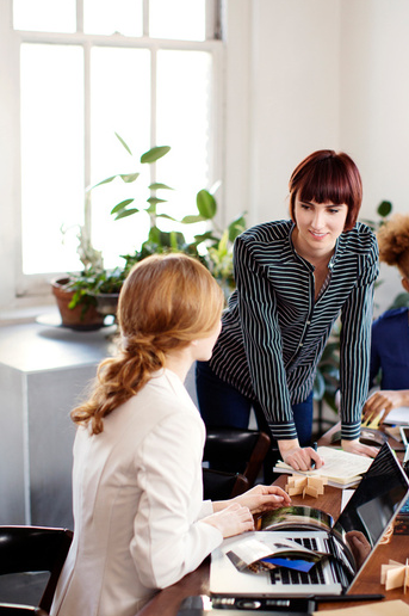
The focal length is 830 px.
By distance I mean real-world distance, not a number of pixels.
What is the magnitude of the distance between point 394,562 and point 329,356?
2.61 metres

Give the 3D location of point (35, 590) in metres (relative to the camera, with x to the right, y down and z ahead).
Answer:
(-0.61, 1.01, 2.95)

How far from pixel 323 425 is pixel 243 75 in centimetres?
186

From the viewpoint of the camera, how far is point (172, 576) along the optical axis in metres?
1.41

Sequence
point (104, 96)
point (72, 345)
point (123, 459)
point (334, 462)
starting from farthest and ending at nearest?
point (104, 96) > point (72, 345) > point (334, 462) > point (123, 459)

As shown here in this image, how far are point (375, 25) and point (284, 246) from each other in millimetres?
2340

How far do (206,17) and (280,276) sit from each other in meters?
2.45

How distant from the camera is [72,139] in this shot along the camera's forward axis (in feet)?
13.1

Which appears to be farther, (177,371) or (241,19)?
(241,19)

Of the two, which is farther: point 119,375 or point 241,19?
point 241,19

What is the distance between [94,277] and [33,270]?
21.5 inches

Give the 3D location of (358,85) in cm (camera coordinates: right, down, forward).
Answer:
(79, -114, 426)

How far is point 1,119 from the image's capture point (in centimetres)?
379

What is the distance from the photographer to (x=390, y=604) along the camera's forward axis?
135 centimetres

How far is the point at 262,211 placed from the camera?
4273 mm

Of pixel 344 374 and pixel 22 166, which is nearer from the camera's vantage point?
pixel 344 374

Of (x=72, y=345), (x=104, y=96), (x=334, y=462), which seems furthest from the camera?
(x=104, y=96)

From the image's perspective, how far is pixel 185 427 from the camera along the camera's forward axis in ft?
4.73

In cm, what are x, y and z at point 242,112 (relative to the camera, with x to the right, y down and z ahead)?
(20, -100, 430)

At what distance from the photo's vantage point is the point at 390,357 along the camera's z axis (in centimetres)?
283

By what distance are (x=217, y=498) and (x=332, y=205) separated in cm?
81

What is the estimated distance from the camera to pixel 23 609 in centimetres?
135

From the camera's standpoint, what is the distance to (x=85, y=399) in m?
3.12
